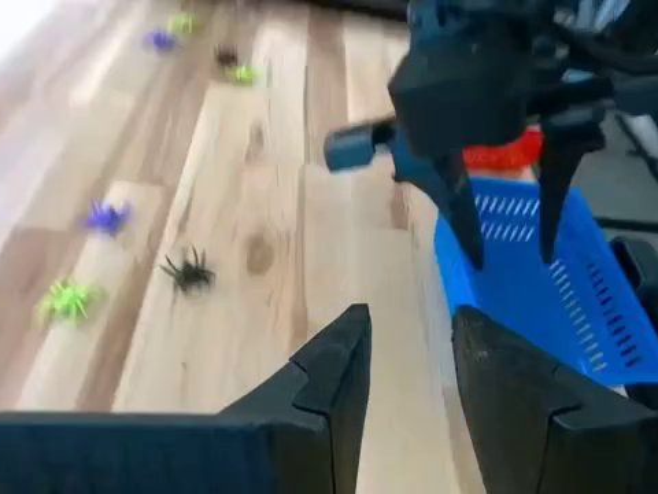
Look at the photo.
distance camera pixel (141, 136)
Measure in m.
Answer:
0.375 m.
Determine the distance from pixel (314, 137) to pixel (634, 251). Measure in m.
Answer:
0.276 m.
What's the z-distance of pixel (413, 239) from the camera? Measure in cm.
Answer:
34.6 cm.
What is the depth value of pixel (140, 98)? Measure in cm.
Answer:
40.6 cm.
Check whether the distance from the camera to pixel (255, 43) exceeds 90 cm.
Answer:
No.
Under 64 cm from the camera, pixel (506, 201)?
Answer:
Yes.
